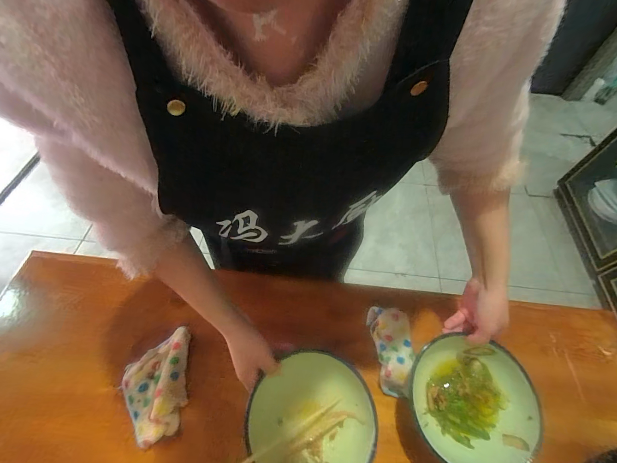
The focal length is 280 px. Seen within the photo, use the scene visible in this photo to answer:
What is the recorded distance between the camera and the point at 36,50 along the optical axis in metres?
0.152

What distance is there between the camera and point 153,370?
46.5 centimetres

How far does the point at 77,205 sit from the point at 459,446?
0.576 m

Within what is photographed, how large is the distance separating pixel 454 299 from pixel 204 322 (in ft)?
1.620

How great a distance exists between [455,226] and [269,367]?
4.286ft

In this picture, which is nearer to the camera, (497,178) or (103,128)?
(103,128)

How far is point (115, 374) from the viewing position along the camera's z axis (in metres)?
0.474

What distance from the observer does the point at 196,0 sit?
15.0 centimetres

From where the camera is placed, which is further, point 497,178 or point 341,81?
point 497,178

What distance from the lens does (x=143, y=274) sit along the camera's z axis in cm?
34.3

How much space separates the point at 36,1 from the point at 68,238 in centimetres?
180.5

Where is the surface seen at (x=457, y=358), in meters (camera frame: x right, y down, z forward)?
(0.236, 0.202, 0.452)

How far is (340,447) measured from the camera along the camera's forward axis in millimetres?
406

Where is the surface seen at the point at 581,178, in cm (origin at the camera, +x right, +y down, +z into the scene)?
(142.8, -27.9, 148.9)

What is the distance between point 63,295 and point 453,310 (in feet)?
2.559

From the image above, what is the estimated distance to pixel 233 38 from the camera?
0.162 meters

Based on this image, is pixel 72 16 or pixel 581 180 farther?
pixel 581 180

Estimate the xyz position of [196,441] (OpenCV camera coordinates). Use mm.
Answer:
(-178, 333, 451)

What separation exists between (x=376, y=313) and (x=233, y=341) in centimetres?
25.6

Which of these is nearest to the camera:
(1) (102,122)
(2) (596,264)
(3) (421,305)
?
(1) (102,122)

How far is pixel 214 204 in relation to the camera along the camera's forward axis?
0.460 meters

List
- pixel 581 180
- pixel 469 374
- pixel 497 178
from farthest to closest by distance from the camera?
pixel 581 180 > pixel 469 374 > pixel 497 178

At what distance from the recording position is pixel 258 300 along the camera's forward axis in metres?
0.484
